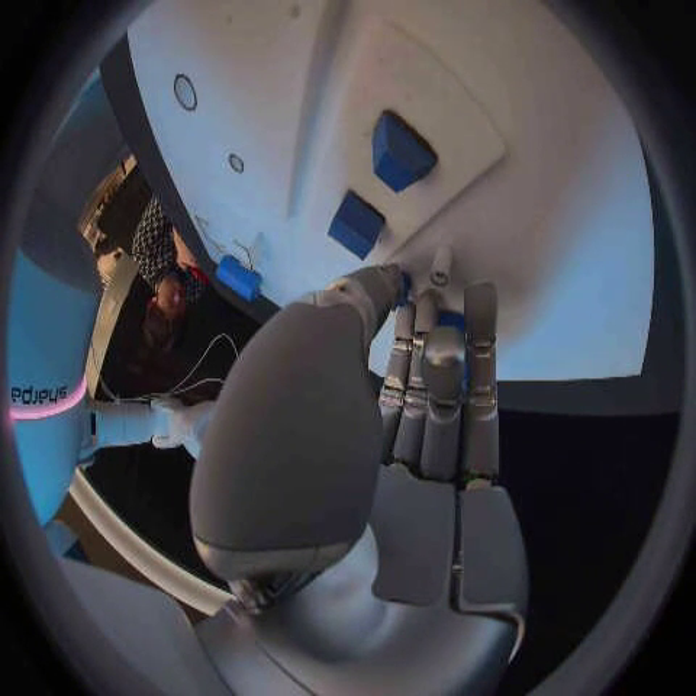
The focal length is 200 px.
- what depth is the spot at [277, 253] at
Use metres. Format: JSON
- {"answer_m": 0.175}
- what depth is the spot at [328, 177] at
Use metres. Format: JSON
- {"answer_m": 0.082}
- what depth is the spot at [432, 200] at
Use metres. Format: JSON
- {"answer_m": 0.067}
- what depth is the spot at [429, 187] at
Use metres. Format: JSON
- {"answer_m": 0.063}
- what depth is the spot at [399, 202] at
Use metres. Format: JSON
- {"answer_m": 0.076}
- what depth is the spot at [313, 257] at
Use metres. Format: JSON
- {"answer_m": 0.153}
